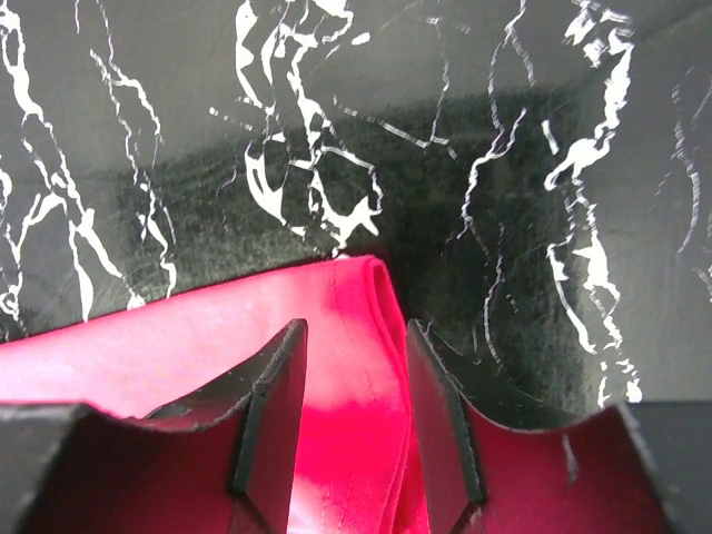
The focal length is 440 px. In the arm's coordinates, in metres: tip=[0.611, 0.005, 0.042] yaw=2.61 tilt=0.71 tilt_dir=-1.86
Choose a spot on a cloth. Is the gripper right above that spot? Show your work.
Cloth: pixel (127, 362)
Going straight down, the gripper lands at: (361, 319)
Gap right in the image: about -0.105 m
Gap up in the image: about -0.027 m
Image right, in the arm's axes = (cos(yaw), sin(yaw)) = (cos(2.61), sin(2.61)) = (-0.862, 0.507)
Image up, in the arm's axes = (-sin(yaw), cos(yaw)) = (-0.507, -0.862)
Move = gap right * image right + gap up * image up = -0.105 * (-0.862, 0.507) + (-0.027) * (-0.507, -0.862) = (0.104, -0.030) m
New position = tip + move = (0.611, 0.005) + (0.104, -0.030) = (0.715, -0.025) m
Distance to move = sqrt(0.104^2 + (-0.030)^2) = 0.108 m
Lined up (within 0.02 m)? 0.108 >= 0.02, so no
